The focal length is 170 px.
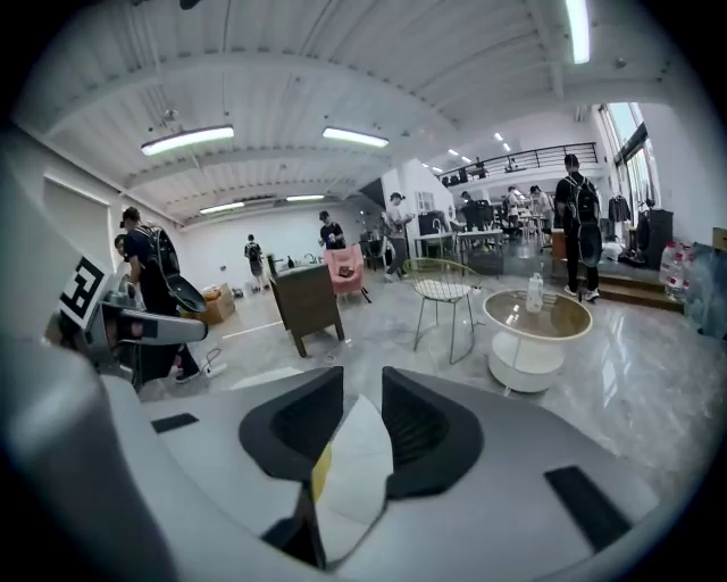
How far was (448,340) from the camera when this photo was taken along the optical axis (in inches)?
52.02

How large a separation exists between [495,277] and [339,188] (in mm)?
4960

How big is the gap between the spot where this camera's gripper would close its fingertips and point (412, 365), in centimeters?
120.7

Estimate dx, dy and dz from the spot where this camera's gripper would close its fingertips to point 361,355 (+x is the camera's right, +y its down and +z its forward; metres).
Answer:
(-0.021, 0.536, 1.256)

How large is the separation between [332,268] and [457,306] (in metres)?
1.902

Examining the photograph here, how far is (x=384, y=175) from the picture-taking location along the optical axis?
4.278 meters

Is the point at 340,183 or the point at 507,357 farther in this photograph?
the point at 340,183

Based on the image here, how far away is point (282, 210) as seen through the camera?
4.743 metres

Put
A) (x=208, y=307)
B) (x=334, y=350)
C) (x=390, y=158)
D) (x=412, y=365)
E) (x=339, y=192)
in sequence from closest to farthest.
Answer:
(x=412, y=365)
(x=334, y=350)
(x=208, y=307)
(x=390, y=158)
(x=339, y=192)

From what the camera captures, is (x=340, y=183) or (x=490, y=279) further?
(x=340, y=183)

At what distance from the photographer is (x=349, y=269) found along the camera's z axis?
269.4 cm

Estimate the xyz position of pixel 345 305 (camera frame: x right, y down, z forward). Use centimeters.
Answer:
(-29.1, 31.7, 256.4)

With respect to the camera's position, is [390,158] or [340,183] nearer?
[390,158]

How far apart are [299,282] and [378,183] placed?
15.507ft

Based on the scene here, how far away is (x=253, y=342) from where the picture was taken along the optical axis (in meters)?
1.797

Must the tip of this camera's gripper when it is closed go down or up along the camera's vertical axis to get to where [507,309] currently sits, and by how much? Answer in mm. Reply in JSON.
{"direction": "down", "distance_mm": 82}

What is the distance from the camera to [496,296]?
2.996 feet

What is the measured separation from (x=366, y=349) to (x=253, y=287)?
4.766 meters

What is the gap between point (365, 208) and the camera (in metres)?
5.871

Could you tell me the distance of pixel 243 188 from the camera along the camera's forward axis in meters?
3.471

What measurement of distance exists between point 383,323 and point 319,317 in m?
0.710

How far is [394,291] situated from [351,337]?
52.99 inches

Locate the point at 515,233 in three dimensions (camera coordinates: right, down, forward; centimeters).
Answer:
(425.1, -143.4, 385.4)

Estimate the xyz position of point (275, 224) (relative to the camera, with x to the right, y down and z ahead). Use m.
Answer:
(-2.710, -1.804, 4.700)

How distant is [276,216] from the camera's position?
15.407ft

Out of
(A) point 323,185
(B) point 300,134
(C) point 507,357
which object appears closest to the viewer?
(C) point 507,357

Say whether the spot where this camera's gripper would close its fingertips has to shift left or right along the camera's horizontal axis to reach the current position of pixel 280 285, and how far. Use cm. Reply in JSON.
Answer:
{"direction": "left", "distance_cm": 65.5}
